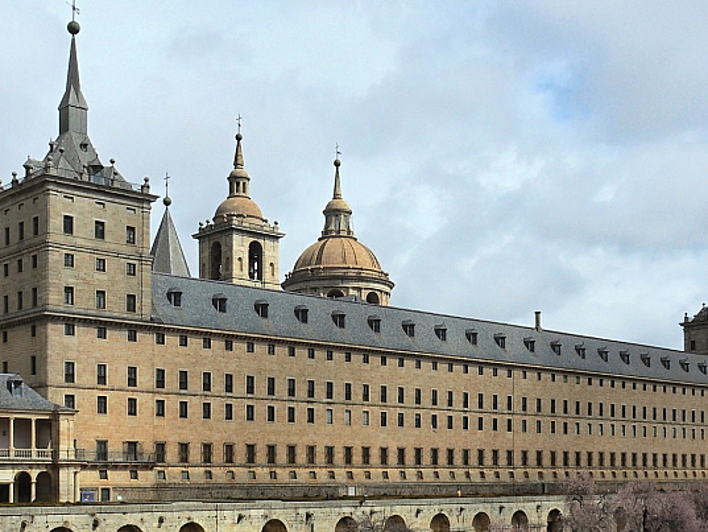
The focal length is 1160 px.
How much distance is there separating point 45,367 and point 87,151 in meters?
15.1

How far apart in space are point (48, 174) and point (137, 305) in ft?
33.1

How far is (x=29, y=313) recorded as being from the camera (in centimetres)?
7165

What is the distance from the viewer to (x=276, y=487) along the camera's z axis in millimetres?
75546

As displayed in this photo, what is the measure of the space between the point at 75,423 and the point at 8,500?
6.75m

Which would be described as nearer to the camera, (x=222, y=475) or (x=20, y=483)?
(x=20, y=483)

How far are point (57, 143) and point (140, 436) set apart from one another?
19439 millimetres

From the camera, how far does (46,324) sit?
231ft

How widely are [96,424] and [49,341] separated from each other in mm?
5898

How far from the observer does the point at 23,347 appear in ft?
237

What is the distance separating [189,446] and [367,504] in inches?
542

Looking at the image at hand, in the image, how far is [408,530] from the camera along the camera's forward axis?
216 ft

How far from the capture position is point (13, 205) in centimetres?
7525

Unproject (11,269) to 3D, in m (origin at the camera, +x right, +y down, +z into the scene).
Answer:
(-21.85, 0.28, 74.70)

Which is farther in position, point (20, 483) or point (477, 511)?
point (477, 511)

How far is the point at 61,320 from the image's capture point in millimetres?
70821

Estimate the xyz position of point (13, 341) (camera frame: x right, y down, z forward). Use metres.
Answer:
(-21.30, 4.73, 73.17)

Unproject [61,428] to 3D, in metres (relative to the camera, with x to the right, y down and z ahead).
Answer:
(-17.07, 9.47, 67.84)

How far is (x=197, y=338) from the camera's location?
258 feet

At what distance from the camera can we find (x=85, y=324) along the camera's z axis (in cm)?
7215
